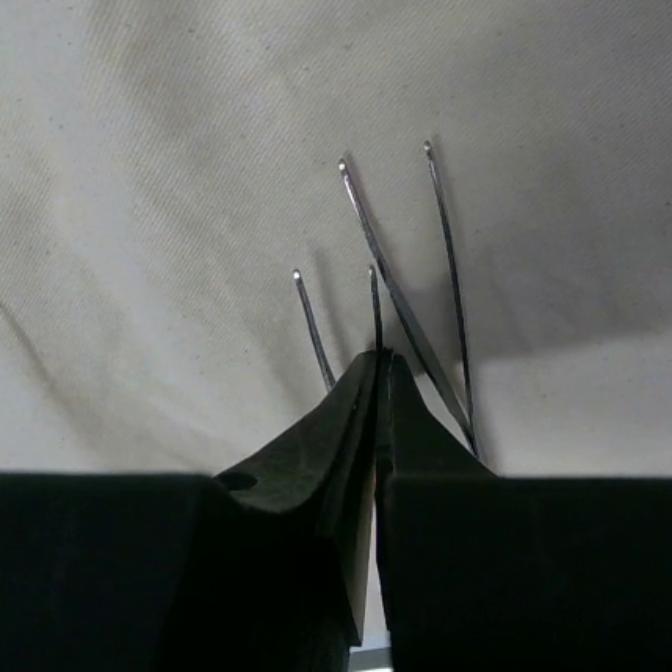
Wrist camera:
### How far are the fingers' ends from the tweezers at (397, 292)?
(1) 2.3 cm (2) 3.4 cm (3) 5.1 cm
1

